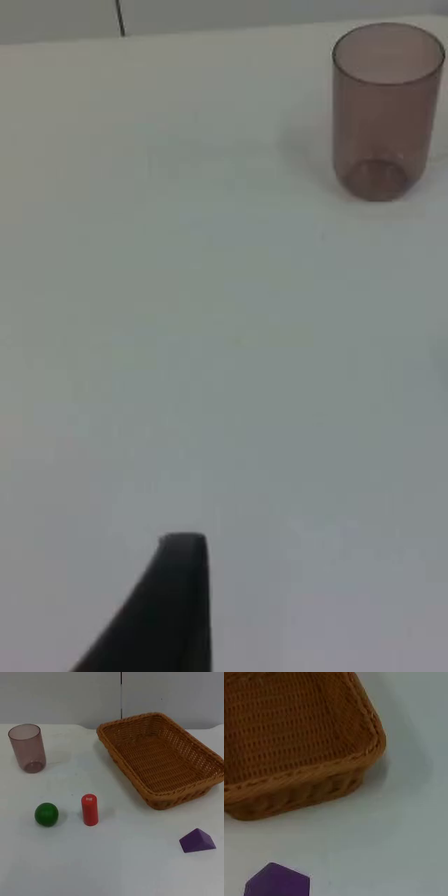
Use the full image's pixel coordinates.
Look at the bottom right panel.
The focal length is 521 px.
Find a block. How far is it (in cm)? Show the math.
Pixel: (276, 887)
Edge pixels: (245, 885), (310, 885)
Size in the image = 310 - 245 = 65 px
Physical size ≈ 5.9 cm
Depth = focal length × physical size / size in the image = 521 × 5.9 / 65 = 47.3 cm
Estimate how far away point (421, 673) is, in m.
0.704
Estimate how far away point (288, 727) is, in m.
0.622
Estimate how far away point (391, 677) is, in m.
0.700
